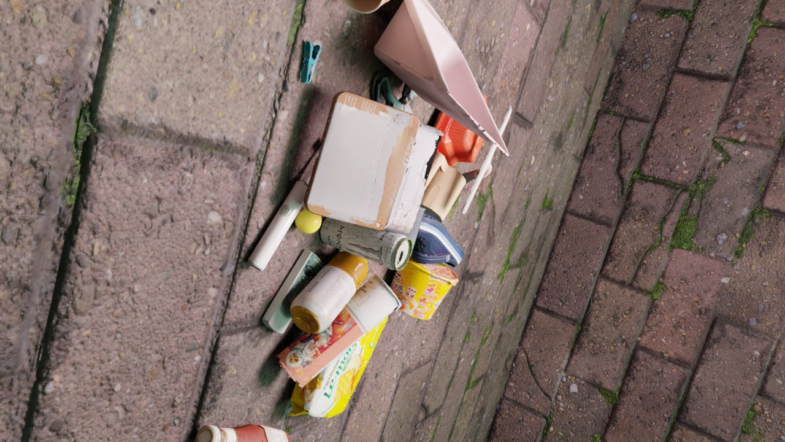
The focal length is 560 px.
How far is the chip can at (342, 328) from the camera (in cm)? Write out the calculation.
Opposite edges: (287, 373), (390, 287)
Physical size parallel to the image plane ≈ 22.4 cm
Size in the image = √((390 − 287)² + (373 − 287)²) = 134 px
Depth = focal length × physical size ÷ size in the image = 560 × 22.4 ÷ 134 = 93.6 cm
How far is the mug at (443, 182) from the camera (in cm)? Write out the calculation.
Opposite edges: (452, 167), (427, 210)
Physical size parallel to the image plane ≈ 10.6 cm
Size in the image = √((452 − 427)² + (210 − 167)²) = 50 px
Depth = focal length × physical size ÷ size in the image = 560 × 10.6 ÷ 50 = 118.7 cm
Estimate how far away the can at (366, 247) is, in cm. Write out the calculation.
Opposite edges: (322, 223), (410, 257)
Physical size parallel to the image plane ≈ 15.2 cm
Size in the image = √((410 − 322)² + (257 − 223)²) = 94 px
Depth = focal length × physical size ÷ size in the image = 560 × 15.2 ÷ 94 = 90.6 cm
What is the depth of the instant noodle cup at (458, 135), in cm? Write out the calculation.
Opposite edges: (434, 126), (478, 155)
Physical size parallel to the image plane ≈ 11.2 cm
Size in the image = √((478 − 434)² + (155 − 126)²) = 53 px
Depth = focal length × physical size ÷ size in the image = 560 × 11.2 ÷ 53 = 118.3 cm
